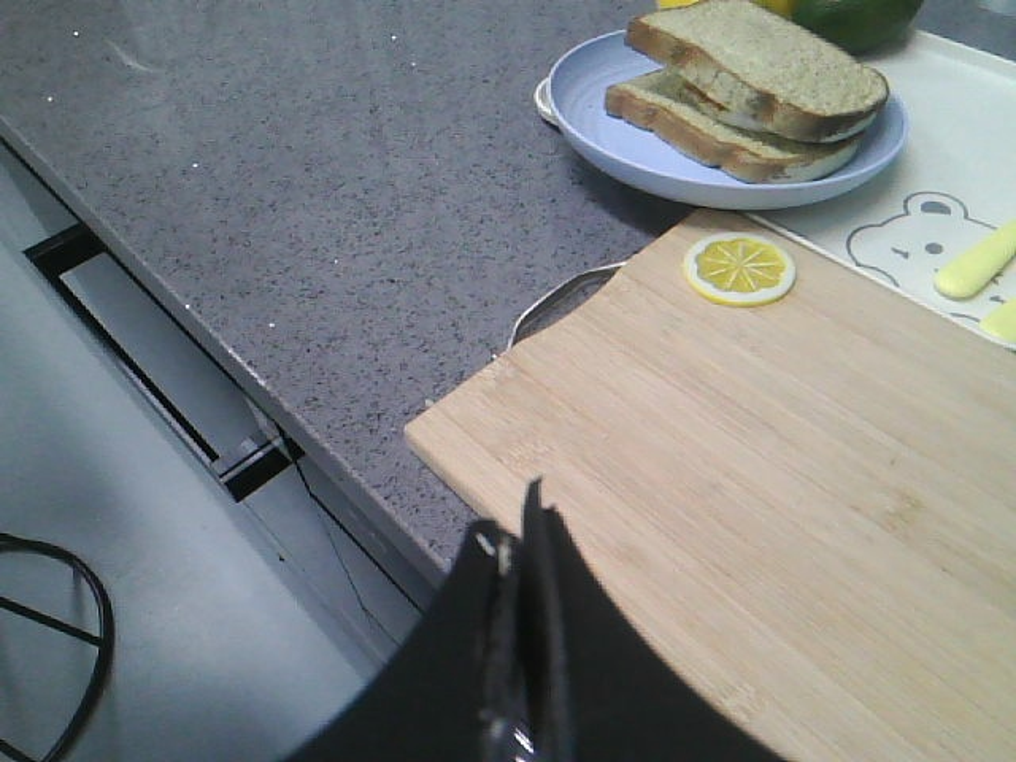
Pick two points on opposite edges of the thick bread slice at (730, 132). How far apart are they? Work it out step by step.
Physical span ≈ 15.1 cm
Opposite edges: (609, 90), (833, 169)
Span in the image = √((833 − 609)² + (169 − 90)²) = 238 px
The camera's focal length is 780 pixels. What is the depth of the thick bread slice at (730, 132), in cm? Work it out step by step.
Distance = focal length × physical span / span in the image = 780 × 15.1 / 238 = 49.5 cm
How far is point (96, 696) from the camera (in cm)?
119.6
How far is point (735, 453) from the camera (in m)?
0.350
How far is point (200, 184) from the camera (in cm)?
54.0
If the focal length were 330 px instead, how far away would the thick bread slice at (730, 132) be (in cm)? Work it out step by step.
Distance = focal length × physical span / span in the image = 330 × 15.1 / 238 = 20.9 cm
